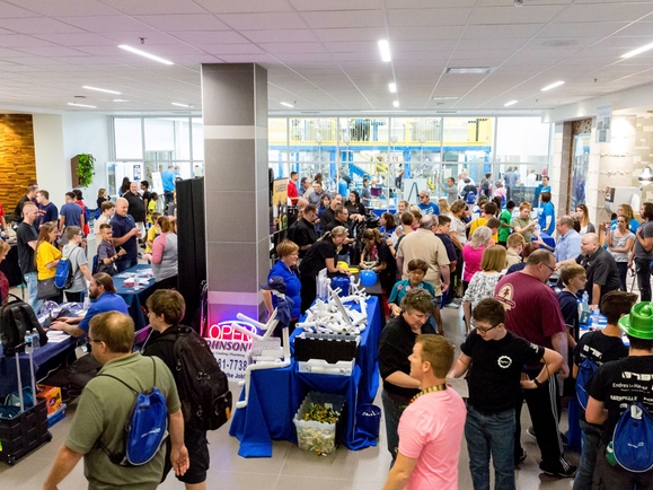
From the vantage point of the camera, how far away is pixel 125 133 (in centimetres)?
1912

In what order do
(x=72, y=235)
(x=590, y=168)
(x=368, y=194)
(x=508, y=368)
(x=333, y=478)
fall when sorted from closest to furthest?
(x=508, y=368)
(x=333, y=478)
(x=72, y=235)
(x=590, y=168)
(x=368, y=194)

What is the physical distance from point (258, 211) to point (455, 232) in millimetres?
3004

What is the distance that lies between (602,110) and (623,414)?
9491 mm

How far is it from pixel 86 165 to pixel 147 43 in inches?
491

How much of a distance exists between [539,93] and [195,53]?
699cm

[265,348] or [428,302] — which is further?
[265,348]

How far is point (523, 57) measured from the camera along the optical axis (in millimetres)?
6293

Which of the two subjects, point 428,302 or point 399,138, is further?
point 399,138

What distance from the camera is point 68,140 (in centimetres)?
1647

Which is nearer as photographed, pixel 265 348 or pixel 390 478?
pixel 390 478

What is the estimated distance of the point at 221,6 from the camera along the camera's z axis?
13.3ft

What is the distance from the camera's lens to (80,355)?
6.55 m

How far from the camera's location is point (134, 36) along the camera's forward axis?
5190 millimetres

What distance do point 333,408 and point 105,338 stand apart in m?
2.32

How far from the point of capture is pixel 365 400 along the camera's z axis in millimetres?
5034

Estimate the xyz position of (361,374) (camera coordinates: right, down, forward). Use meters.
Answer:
(0.29, 1.06, 4.86)

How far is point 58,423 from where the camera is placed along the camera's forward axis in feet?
16.5

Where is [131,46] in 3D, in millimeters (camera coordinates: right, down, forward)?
(-1901, -1928, 5765)

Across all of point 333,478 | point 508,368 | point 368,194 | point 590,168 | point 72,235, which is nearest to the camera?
point 508,368

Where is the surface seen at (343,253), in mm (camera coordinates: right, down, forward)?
(240, 120, 8382)

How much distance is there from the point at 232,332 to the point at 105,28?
3.07m

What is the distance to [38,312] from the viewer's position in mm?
6751
